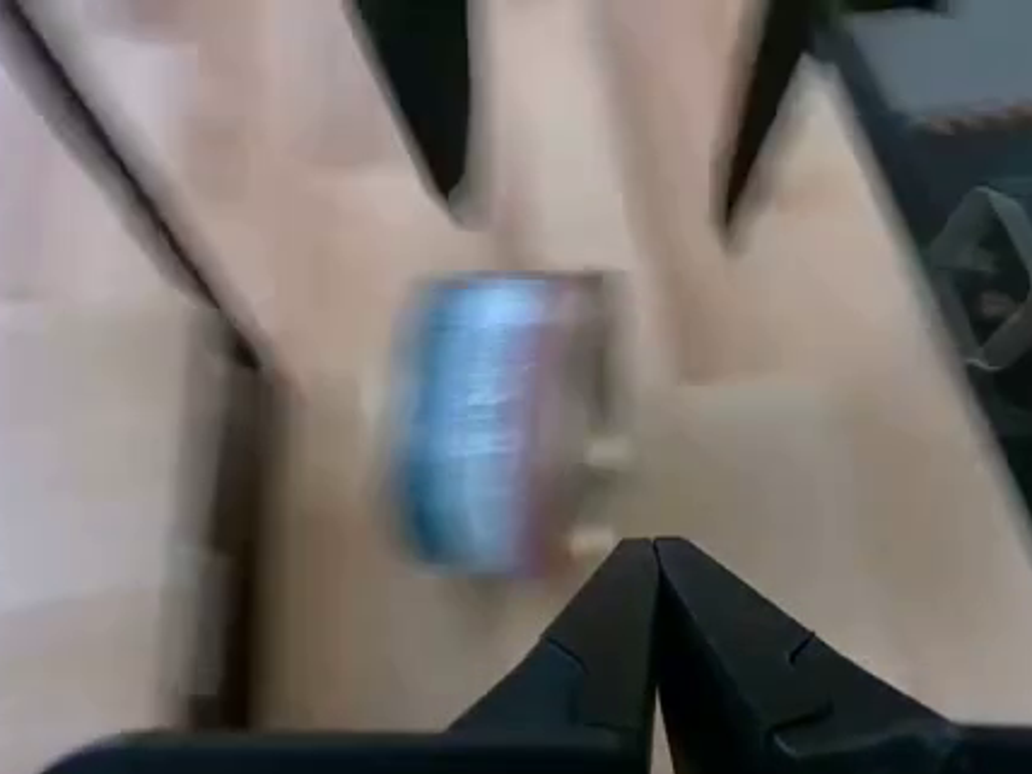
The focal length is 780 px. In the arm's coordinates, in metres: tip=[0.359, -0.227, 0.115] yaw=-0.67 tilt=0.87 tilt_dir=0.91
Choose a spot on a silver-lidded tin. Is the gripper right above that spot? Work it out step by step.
Silver-lidded tin: at (505, 384)
Where the gripper would land: (635, 727)
Error right in the picture: about -0.030 m
Error up in the picture: about 0.058 m
Picture right, in the arm's axes = (cos(yaw), sin(yaw)) = (cos(-0.67), sin(-0.67)) = (0.784, -0.621)
Picture up, in the arm's axes = (-sin(yaw), cos(yaw)) = (0.621, 0.784)
Move = error right * picture right + error up * picture up = -0.030 * (0.784, -0.621) + 0.058 * (0.621, 0.784) = (0.012, 0.064) m
Target = tip + move = (0.359, -0.227) + (0.012, 0.064) = (0.371, -0.163) m
Length of the move = sqrt(0.012^2 + 0.064^2) = 0.065 m
Lined up (within 0.02 m)? 0.065 >= 0.02, so no
